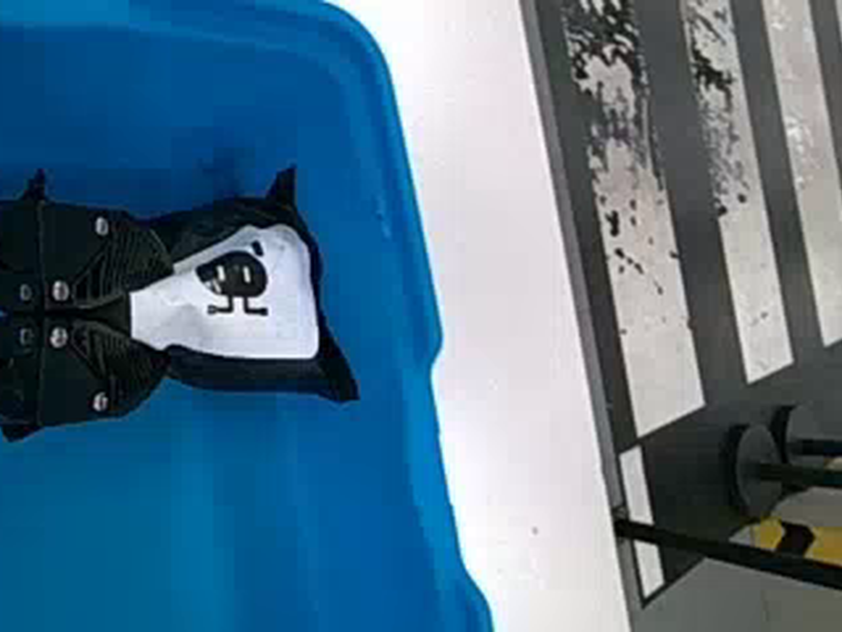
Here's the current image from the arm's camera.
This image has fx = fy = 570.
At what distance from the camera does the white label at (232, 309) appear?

19.9 centimeters.

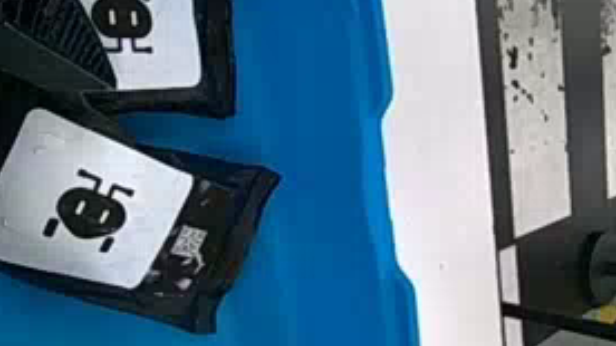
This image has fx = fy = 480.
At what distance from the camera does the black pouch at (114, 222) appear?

18.6 centimeters.

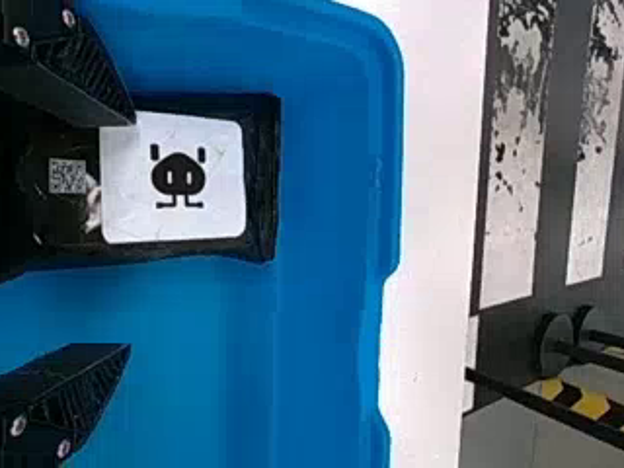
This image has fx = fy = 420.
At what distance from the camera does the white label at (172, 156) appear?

18.6 centimeters.

